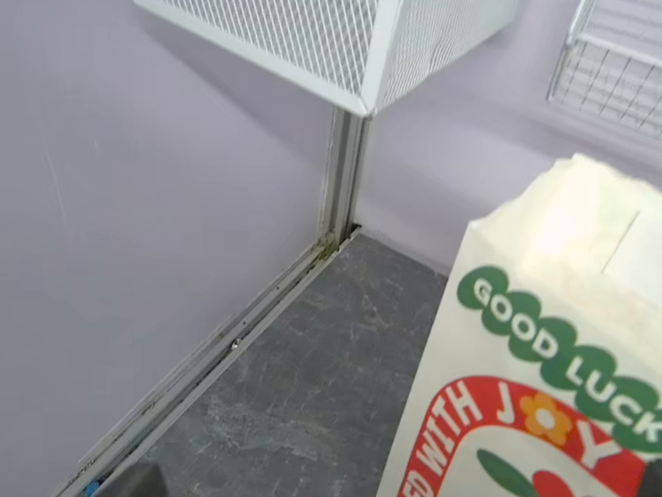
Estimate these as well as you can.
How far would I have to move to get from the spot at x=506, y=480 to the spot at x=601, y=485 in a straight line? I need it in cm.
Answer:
4 cm
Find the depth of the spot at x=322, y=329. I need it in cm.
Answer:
49 cm
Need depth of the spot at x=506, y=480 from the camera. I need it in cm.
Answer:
20 cm
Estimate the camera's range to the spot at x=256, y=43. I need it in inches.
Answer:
9 in
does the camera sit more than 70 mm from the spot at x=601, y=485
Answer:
Yes
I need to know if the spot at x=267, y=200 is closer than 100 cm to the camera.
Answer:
Yes
